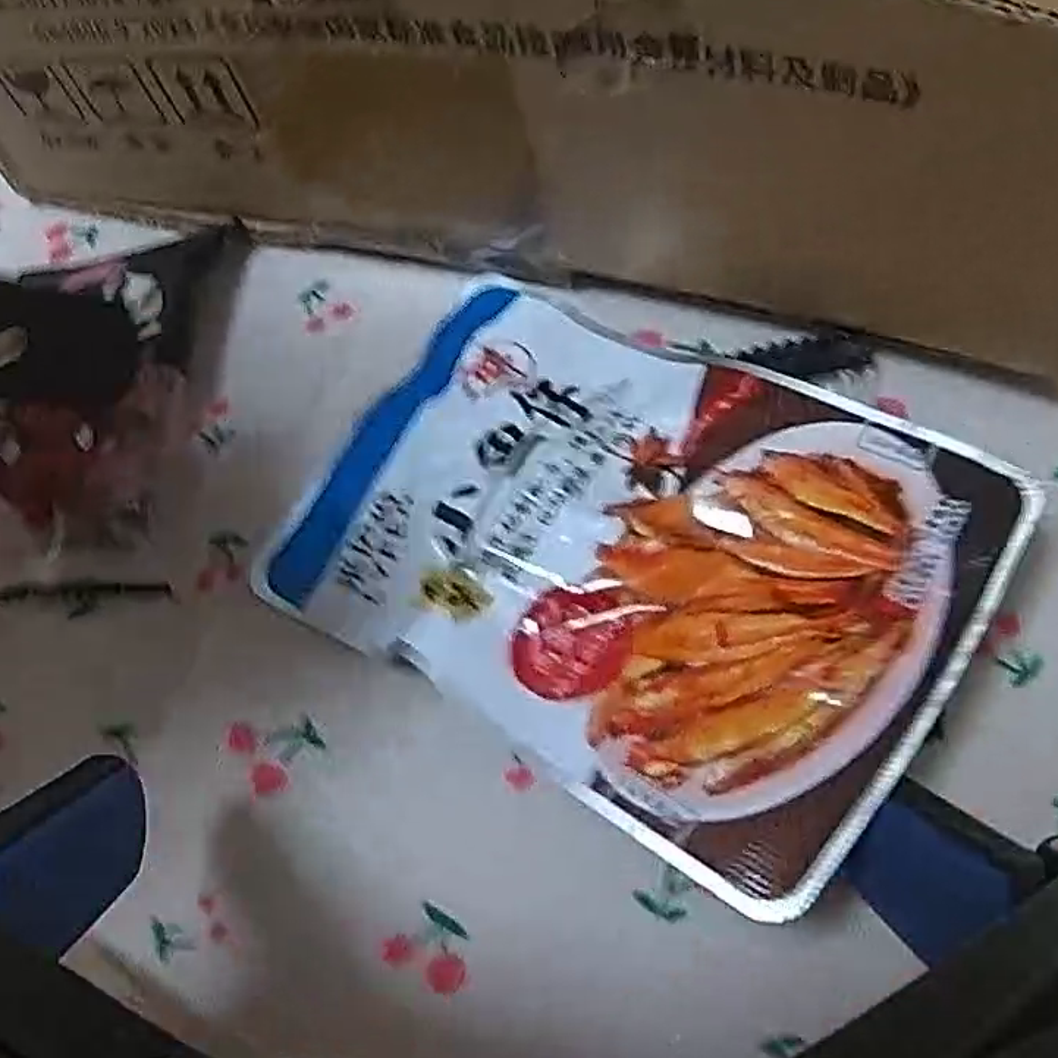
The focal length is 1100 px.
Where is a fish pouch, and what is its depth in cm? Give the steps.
Position in the image: (712, 590)
Endpoints: (524, 754), (774, 373)
Span in pixels = sqrt((774 - 524)**2 + (754 - 373)**2) = 456 px
True span ~ 7.4 cm
Depth = focal length * true span / span in pixels = 1100 * 7.4 / 456 = 17.9 cm
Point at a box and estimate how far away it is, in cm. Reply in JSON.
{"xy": [801, 140], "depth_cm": 14.9}
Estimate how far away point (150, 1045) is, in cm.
6.0
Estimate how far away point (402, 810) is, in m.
0.168
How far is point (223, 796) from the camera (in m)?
0.175
